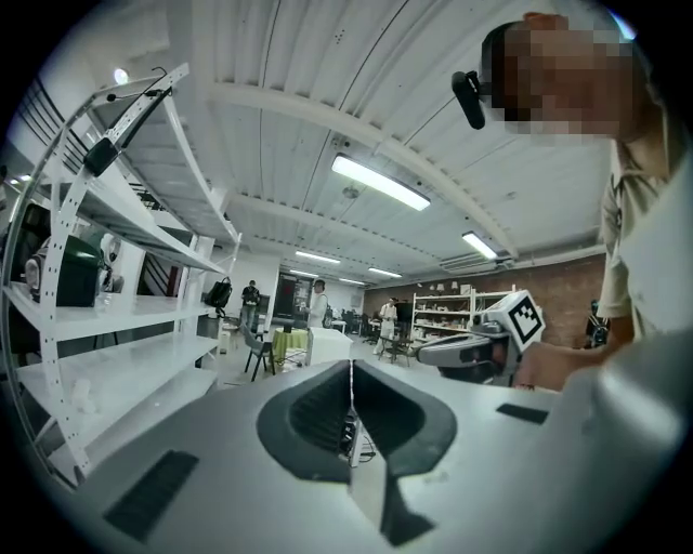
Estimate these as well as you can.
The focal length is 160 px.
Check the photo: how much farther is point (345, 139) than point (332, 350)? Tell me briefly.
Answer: Compared with point (332, 350), point (345, 139) is farther from the lens by 0.41 metres.
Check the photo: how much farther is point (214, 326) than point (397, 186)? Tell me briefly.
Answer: Compared with point (397, 186), point (214, 326) is farther from the lens by 2.13 metres.
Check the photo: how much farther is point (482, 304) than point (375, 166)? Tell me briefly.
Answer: Compared with point (375, 166), point (482, 304) is farther from the lens by 1.72 metres.
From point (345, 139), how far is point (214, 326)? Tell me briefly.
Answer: Taking depth into account, point (345, 139) and point (214, 326) are 5.23 metres apart.
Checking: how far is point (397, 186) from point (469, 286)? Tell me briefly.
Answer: A straight line from point (397, 186) to point (469, 286) would be 3.46 metres long.
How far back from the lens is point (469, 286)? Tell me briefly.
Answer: In camera coordinates, point (469, 286) has a depth of 3.61 metres.
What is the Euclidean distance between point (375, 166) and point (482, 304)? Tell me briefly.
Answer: The distance separating point (375, 166) and point (482, 304) is roughly 4.11 metres.
